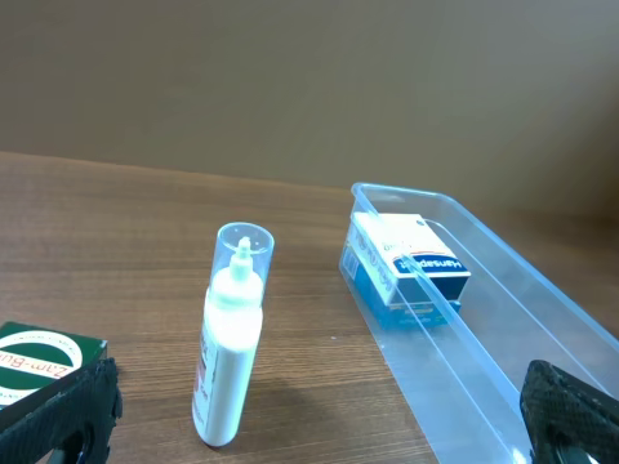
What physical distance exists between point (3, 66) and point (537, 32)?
715 millimetres

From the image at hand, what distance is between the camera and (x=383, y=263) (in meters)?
0.369

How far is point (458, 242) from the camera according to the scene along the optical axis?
0.457m

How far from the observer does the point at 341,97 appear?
599 millimetres

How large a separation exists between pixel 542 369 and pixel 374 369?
11.03 inches

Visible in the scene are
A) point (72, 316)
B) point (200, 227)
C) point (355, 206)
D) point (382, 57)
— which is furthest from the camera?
point (382, 57)

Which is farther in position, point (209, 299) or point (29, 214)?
point (29, 214)

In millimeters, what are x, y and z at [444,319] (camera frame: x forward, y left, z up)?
(283, -92, -60)

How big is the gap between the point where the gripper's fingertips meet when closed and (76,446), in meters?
0.051

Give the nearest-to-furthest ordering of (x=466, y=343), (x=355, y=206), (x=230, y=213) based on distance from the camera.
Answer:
1. (x=466, y=343)
2. (x=355, y=206)
3. (x=230, y=213)

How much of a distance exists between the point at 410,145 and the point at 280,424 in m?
0.508

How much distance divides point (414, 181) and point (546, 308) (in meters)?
0.399

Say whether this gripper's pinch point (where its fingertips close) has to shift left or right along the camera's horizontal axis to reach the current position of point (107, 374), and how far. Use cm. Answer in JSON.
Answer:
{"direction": "left", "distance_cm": 4.6}

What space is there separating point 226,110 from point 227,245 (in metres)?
0.405

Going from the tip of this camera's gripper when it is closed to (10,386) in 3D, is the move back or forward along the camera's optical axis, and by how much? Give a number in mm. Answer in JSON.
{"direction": "forward", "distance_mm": 145}

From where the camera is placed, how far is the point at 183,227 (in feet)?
1.549

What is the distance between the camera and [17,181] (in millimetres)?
475

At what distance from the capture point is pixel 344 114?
61.6cm

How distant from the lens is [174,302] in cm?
36.6

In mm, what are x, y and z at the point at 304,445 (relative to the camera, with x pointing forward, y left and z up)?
(278, 3, -142)

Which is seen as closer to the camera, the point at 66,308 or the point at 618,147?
the point at 66,308

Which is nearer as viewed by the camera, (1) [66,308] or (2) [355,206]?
(1) [66,308]

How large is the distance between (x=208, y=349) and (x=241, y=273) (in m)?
0.048

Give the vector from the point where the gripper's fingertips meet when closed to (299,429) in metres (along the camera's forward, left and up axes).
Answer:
(0.191, 0.009, -0.102)

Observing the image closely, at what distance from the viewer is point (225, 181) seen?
60.2 centimetres

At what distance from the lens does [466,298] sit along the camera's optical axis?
44.2 cm

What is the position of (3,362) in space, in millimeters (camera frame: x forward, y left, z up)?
(251, 181, -77)
